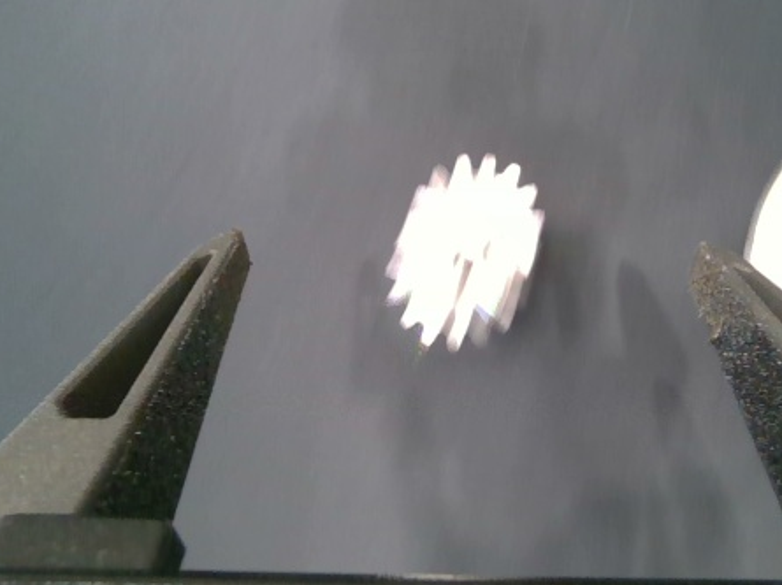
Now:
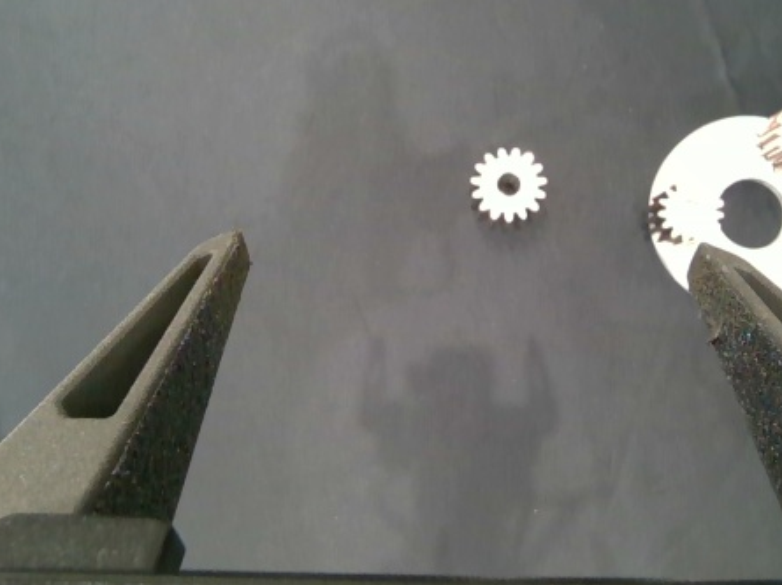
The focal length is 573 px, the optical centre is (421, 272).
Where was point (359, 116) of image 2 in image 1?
[224, 120]
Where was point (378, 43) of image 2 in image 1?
out of view
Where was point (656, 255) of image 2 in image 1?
hidden
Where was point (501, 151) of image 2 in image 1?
[460, 188]
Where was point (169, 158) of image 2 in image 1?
out of view
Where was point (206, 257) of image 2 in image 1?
on the gripper
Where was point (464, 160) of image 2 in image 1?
[401, 196]
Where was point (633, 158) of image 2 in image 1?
[711, 191]
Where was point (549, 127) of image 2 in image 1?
[554, 133]
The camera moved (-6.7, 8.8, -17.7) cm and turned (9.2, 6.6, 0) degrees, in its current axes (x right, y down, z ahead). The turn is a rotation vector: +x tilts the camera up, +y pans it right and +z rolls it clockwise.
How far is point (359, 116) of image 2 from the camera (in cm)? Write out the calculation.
Same point in image 1: (224, 120)
Lens distortion: small
With the camera's turn undone = (224, 120) rotated by (-9.2, -6.6, 0) degrees = (154, 211)
Shift in x = 154 − 359 = -205 px
Pixels from centre = 154 − 421 = -267 px
Depth = (focal length × move right − pixels from centre × move ahead) / shift = (573 × (-6.7) − (-267) × (-17.7)) / (-205) = (-3839.1 − 4725.9) / (-205) = -8565 / (-205) = 41.8 cm
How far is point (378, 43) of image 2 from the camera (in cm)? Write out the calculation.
Same point in image 1: out of view, so can't triangulate
Estimated depth ≈ 42.1 cm
